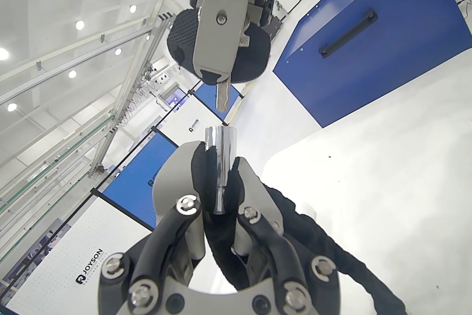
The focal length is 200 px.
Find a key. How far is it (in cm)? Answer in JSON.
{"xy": [222, 98], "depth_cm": 12.3}
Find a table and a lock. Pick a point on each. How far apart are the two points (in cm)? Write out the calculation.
Table: pixel (384, 189), depth ≈ 33.0 cm
Lock: pixel (218, 143), depth ≈ 11.7 cm
Difference in the image plane ≈ 28.3 cm
Depth difference = 33.0 - 11.7 = 21.3 cm
Total distance = √(difference in the image plane² + depth difference²) = √(28.3² + 21.3²) = 35.4 cm
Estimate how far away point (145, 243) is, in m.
0.074
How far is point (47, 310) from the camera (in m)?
1.998
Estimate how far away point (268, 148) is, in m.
2.274
